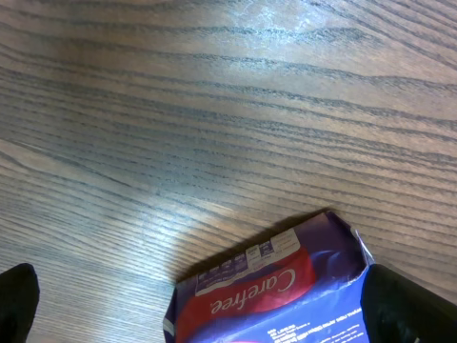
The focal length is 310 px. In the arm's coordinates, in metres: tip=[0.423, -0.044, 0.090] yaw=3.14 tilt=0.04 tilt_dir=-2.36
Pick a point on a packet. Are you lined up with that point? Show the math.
Packet: at (279, 295)
Going straight down, the gripper lands at: (188, 162)
Offset right in the image ≈ 0.048 m
Offset up in the image ≈ -0.058 m
Image right, in the arm's axes = (cos(yaw), sin(yaw)) = (cos(3.14), sin(3.14)) = (-1.000, 0.002)
Image up, in the arm's axes = (-sin(yaw), cos(yaw)) = (-0.002, -1.000)
Move = offset right · image right + offset up · image up = 0.048 · (-1.000, 0.002) + (-0.058) · (-0.002, -1.000) = (-0.048, 0.058) m
Goal = tip + move = (0.423, -0.044) + (-0.048, 0.058) = (0.375, 0.014) m
Length of the move = √((-0.048)² + 0.058²) = 0.075 m
Lined up (within 0.02 m)? 0.075 ≥ 0.02, so no
